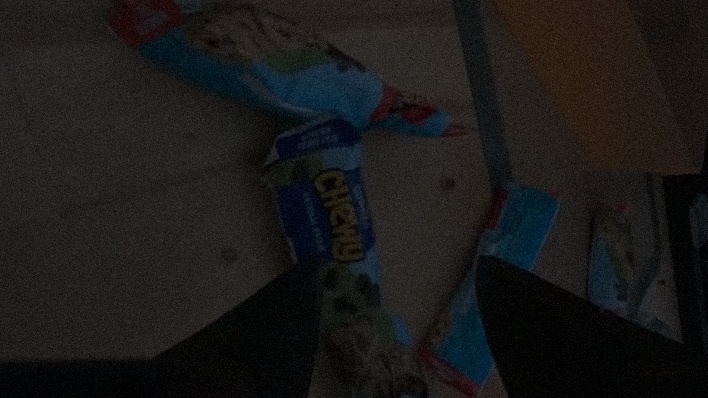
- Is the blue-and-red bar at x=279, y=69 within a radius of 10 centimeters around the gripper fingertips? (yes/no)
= Yes
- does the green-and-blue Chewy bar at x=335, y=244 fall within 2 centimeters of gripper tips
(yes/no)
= No
